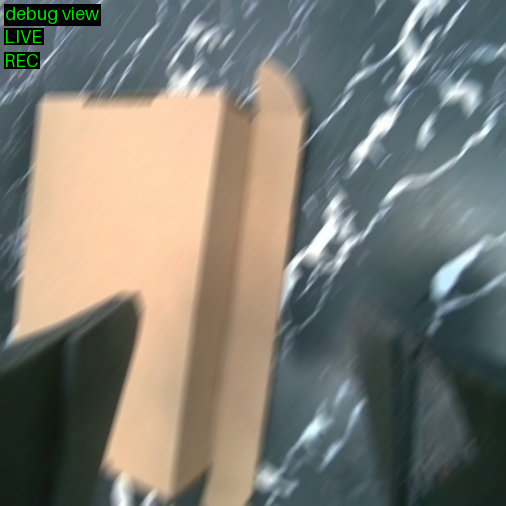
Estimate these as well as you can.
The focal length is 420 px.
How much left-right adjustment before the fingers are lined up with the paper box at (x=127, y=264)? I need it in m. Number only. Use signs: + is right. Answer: -0.062
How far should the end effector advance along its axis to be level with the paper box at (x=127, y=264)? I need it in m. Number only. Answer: 0.054
